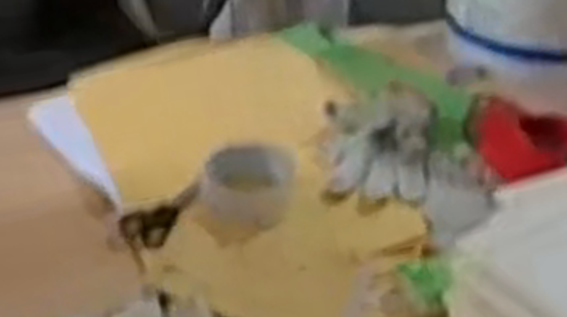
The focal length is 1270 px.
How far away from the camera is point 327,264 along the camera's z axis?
116.9 cm

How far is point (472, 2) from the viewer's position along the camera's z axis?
4.893 ft

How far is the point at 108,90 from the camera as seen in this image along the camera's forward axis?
150.5 centimetres

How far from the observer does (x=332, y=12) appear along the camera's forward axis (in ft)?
8.74

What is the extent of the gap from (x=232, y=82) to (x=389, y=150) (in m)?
0.27

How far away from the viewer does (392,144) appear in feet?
4.31

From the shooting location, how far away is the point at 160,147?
1.52m

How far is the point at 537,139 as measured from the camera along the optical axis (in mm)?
1287

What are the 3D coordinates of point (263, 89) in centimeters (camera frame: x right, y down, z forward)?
(-2.4, -8.1, 149.2)

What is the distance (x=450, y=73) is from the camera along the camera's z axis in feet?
4.96

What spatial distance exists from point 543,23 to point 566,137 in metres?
0.21

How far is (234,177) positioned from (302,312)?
0.17 m

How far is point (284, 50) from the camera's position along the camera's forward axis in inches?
58.71

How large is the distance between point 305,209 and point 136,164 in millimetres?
358

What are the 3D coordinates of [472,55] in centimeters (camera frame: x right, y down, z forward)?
(22.1, -12.1, 150.6)

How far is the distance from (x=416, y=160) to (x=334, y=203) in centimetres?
10.6

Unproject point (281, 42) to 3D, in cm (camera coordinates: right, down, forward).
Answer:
(-0.3, -13.6, 149.1)
